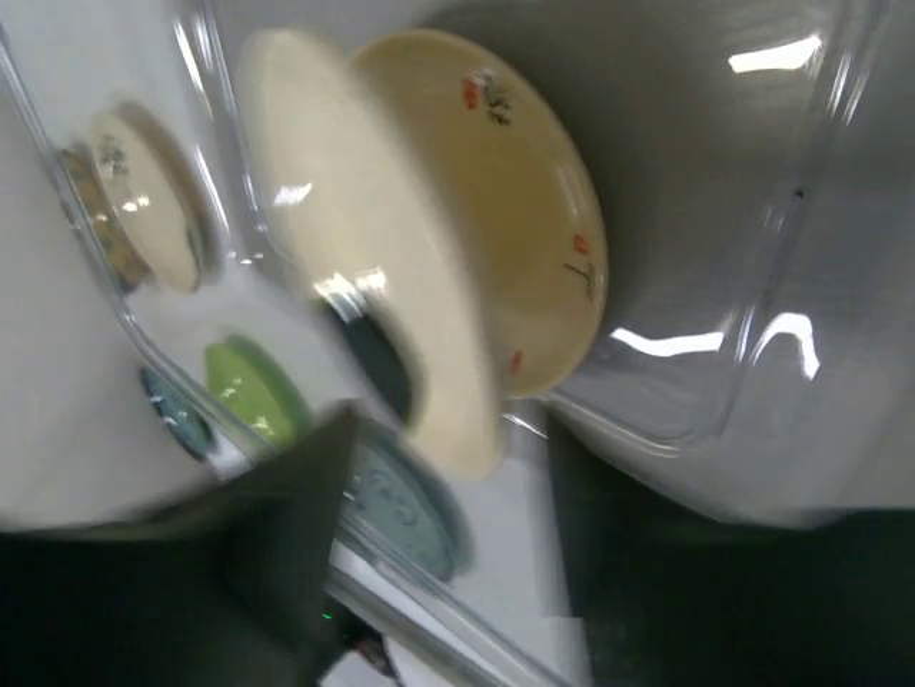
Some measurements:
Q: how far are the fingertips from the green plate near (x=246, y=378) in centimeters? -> 38.4 centimetres
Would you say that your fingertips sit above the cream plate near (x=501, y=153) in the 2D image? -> nope
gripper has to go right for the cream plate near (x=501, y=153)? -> yep
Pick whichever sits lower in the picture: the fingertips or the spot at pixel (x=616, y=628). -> the spot at pixel (x=616, y=628)
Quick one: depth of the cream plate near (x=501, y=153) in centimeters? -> 19.8 centimetres
